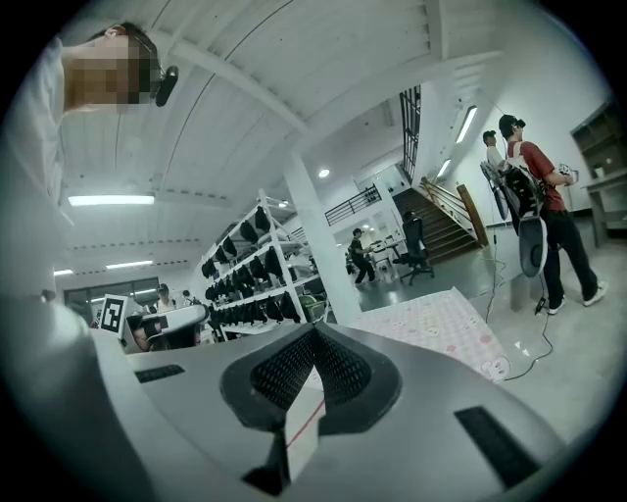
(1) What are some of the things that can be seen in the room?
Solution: People, a staircase, shelves, an office chair, ceiling lights and a pillar
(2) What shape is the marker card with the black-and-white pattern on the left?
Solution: It is a flat card with four straight sides.
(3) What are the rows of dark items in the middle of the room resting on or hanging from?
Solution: A white rack
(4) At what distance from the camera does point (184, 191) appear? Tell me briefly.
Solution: Roughly 1.67 m from the viewpoint.
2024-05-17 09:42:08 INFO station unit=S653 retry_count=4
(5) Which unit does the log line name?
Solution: The log line names unit S653.
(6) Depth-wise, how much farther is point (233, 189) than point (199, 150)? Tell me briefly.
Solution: I'd say 0.93 m.
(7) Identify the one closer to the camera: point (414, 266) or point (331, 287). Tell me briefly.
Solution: Point (331, 287) sits closer.
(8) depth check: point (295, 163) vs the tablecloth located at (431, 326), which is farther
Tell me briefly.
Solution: Point (295, 163) is farther.
